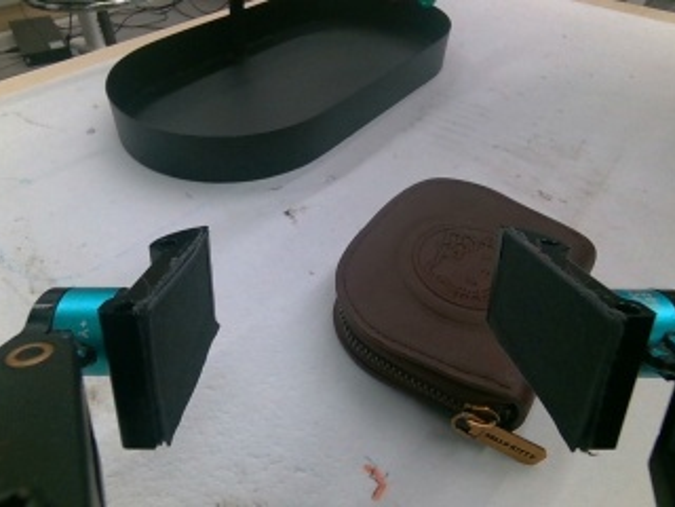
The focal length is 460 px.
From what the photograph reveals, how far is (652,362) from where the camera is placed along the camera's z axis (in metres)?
0.077

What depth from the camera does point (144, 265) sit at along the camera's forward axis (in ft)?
0.696

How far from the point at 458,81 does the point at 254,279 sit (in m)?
0.254

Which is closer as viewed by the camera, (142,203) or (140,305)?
(140,305)

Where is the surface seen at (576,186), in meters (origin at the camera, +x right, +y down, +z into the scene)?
(0.139, -0.039, 0.274)

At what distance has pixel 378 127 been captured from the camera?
31.0cm

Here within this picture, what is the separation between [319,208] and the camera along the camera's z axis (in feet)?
0.815

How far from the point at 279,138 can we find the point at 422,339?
0.473 ft

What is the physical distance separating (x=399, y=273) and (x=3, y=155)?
256 mm

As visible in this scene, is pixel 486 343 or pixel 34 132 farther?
pixel 34 132

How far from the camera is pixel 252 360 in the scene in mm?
180

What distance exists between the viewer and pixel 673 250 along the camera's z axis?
0.240 m

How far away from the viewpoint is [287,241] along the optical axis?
0.229m

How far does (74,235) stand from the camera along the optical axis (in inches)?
8.81

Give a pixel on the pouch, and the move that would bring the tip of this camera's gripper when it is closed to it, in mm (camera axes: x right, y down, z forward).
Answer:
[435, 286], offset (34, 5, 62)

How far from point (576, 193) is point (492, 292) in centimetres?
18.9

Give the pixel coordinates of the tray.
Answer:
[287, 117]

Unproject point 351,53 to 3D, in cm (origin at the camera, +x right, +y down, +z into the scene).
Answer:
(1.1, -17.1, 39.3)

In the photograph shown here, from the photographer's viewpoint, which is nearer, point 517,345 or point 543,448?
point 517,345
